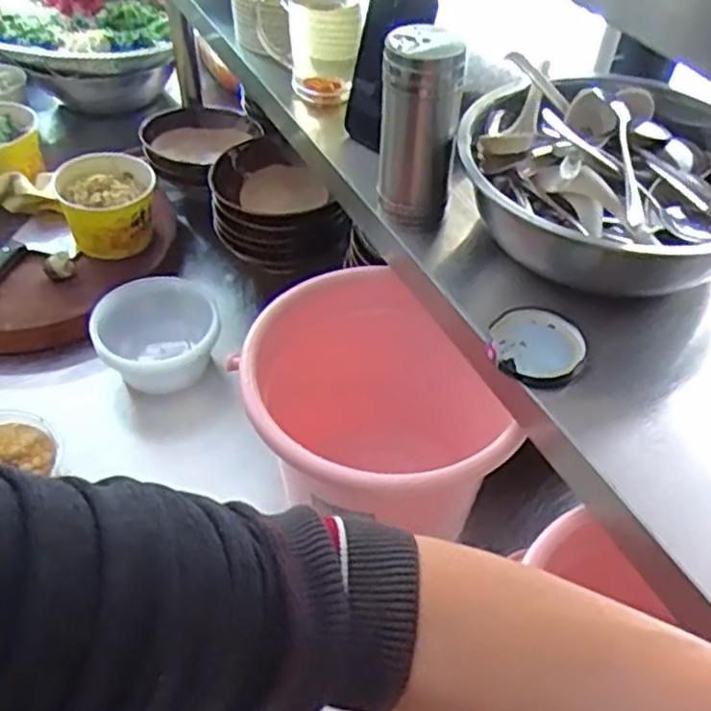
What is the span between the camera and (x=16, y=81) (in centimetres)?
113.2

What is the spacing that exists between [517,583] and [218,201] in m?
0.765

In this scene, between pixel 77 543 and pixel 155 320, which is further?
pixel 155 320

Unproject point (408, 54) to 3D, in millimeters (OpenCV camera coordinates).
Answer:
(41, -230, 552)

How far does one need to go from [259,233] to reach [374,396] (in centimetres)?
31.5

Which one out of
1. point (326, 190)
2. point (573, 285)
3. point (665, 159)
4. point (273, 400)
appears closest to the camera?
point (573, 285)

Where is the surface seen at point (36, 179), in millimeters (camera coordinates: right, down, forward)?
(-459, -253, 1039)

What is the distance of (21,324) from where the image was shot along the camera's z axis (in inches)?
34.51

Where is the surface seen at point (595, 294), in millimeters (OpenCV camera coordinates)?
(192, -49, 580)

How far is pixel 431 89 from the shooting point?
1.808 ft

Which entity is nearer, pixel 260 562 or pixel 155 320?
pixel 260 562

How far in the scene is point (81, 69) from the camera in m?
1.094

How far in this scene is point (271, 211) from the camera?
3.144 feet

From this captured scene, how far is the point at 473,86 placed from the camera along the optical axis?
2.327ft

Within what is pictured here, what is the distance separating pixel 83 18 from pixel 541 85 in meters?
0.903

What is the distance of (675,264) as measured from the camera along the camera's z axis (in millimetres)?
545

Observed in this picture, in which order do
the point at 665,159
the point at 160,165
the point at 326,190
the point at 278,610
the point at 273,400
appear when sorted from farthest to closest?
1. the point at 160,165
2. the point at 326,190
3. the point at 273,400
4. the point at 665,159
5. the point at 278,610

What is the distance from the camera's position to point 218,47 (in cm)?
109.1

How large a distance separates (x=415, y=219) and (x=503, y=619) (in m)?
0.438

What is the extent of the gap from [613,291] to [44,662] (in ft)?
1.603

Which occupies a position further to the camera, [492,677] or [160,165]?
[160,165]

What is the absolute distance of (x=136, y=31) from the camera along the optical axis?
45.90 inches

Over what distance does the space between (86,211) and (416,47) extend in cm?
52.0
